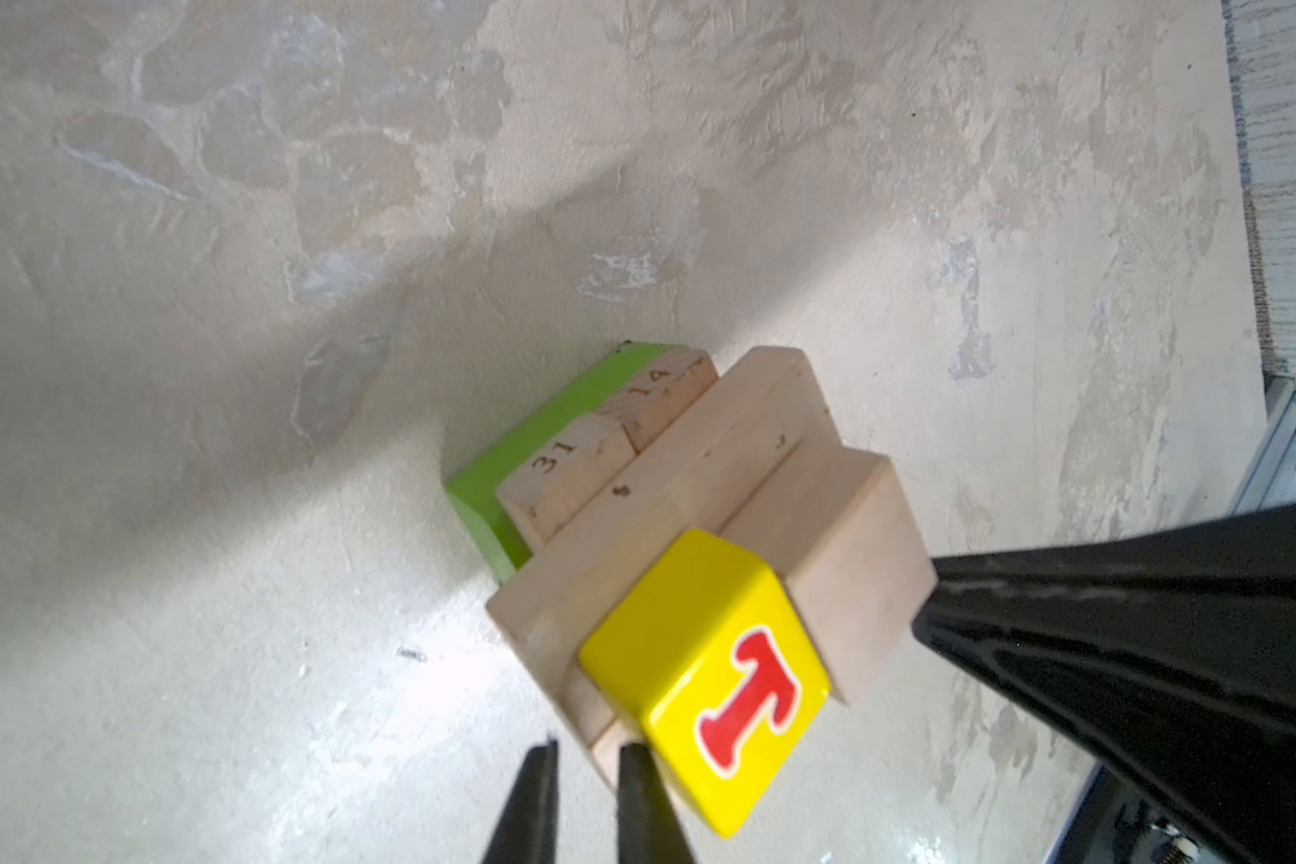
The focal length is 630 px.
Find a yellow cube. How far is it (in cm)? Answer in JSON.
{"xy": [699, 656], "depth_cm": 9.2}
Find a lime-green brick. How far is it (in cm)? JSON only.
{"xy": [486, 531], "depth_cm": 13.5}
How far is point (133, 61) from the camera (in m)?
0.12
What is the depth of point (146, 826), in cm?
12.4
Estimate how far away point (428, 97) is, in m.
0.14
